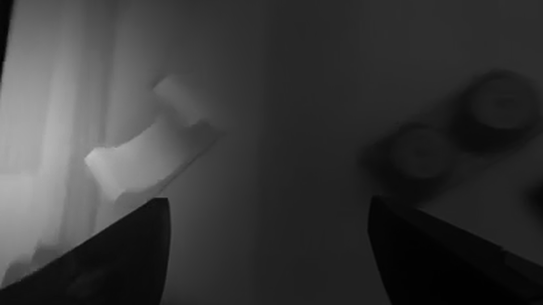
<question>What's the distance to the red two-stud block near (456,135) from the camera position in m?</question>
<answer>0.160</answer>
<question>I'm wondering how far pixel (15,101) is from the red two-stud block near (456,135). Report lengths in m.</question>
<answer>0.256</answer>
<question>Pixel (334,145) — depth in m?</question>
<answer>0.202</answer>
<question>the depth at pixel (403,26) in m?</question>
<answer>0.203</answer>
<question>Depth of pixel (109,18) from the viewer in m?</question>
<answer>0.252</answer>
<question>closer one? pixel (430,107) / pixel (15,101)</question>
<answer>pixel (430,107)</answer>
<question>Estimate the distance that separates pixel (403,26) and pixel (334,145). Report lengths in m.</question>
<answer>0.064</answer>
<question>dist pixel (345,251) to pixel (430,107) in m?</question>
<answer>0.074</answer>
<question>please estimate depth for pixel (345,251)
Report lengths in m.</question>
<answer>0.192</answer>
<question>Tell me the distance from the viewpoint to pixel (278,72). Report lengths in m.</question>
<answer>0.216</answer>
